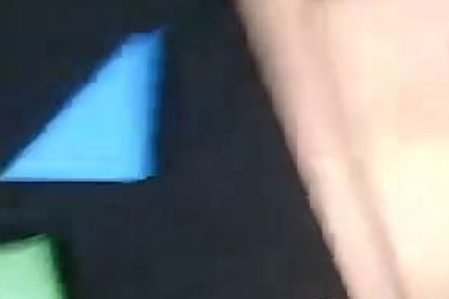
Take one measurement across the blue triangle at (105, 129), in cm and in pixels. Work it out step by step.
Actual size ≈ 2.6 cm
Edge pixels: (71, 97), (152, 174)
Size in the image = √((152 − 71)² + (174 − 97)²) = 112 px
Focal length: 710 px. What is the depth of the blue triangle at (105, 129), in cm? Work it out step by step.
Distance = focal length × actual size / size in the image = 710 × 2.6 / 112 = 16.5 cm
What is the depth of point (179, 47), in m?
0.166
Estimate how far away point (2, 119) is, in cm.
17.4
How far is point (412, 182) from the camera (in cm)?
17.2
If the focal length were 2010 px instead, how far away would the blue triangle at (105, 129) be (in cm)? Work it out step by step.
Distance = focal length × actual size / size in the image = 2010 × 2.6 / 112 = 46.7 cm
